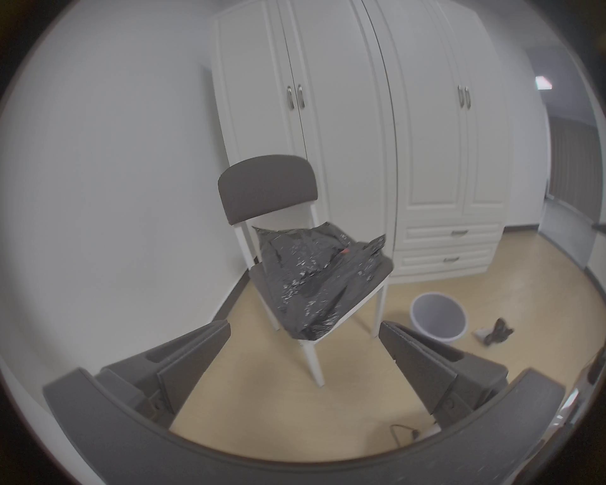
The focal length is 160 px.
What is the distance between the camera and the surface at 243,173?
506 mm.

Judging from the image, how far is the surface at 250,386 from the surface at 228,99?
1316 mm.

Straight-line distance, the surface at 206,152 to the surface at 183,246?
591 mm.

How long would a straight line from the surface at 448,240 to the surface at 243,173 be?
1061 mm.

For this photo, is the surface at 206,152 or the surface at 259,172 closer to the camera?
The surface at 259,172.

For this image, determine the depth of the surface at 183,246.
693 mm.

